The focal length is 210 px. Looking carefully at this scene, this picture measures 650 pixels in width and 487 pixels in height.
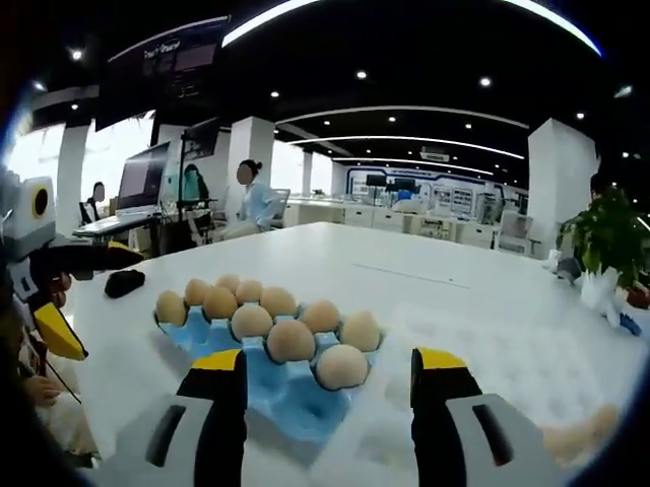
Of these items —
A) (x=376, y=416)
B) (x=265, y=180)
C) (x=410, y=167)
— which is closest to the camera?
(x=376, y=416)

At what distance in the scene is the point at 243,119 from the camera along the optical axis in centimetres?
393.0

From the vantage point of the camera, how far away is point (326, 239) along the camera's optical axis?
31.84 inches

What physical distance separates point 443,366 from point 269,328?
0.153 meters

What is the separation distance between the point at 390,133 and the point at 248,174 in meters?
4.312

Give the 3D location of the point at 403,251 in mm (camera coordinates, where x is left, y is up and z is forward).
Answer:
(-258, 3, 705)

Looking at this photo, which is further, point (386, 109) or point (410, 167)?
point (410, 167)

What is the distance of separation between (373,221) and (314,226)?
1805 millimetres

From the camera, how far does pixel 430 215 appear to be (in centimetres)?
267.7

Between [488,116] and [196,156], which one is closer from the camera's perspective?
[196,156]

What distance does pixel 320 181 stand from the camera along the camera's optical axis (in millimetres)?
5838

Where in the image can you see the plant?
[609,238]

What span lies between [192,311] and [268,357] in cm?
11.4

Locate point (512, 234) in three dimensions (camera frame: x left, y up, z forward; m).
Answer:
(-2.382, 0.221, 2.016)

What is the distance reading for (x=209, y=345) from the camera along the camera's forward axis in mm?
171

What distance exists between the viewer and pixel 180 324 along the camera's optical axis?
0.191 meters

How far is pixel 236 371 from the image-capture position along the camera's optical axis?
8.0 cm

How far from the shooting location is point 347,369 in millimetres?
143

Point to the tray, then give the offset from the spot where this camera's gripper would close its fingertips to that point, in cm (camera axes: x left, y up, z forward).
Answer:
[266, 401], offset (5.4, -4.9, -0.9)
